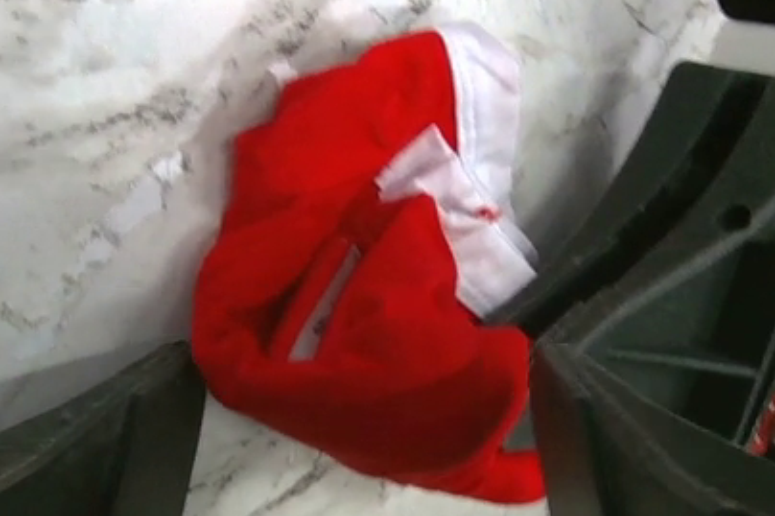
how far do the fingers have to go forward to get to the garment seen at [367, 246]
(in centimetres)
approx. 2.7 cm
